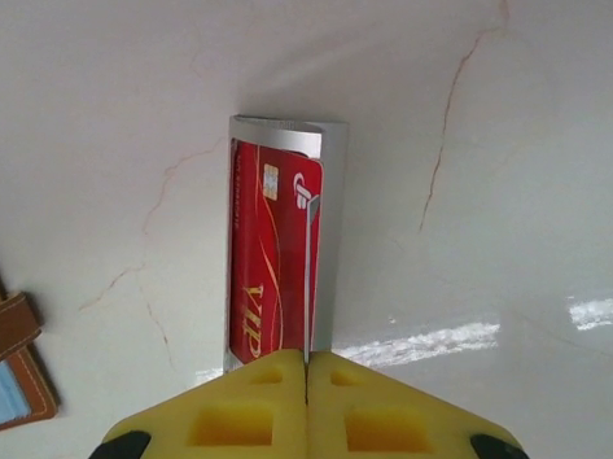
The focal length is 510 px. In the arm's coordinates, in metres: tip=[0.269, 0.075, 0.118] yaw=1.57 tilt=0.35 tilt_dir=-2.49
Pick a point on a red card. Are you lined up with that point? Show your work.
Red card: at (272, 259)
Spot straight below the gripper: (367, 231)
Offset right in the picture ≈ -0.028 m
Offset up in the picture ≈ -0.002 m
Picture right, in the arm's axes = (cos(yaw), sin(yaw)) = (cos(1.57), sin(1.57)) = (0.001, 1.000)
Picture up, in the arm's axes = (-sin(yaw), cos(yaw)) = (-1.000, 0.001)
Move = offset right · picture right + offset up · picture up = -0.028 · (0.001, 1.000) + (-0.002) · (-1.000, 0.001) = (0.002, -0.028) m
Goal = tip + move = (0.269, 0.075) + (0.002, -0.028) = (0.271, 0.047) m
Length of the move = √(0.002² + (-0.028)²) = 0.028 m
Lined up (within 0.02 m)? 0.028 ≥ 0.02, so no
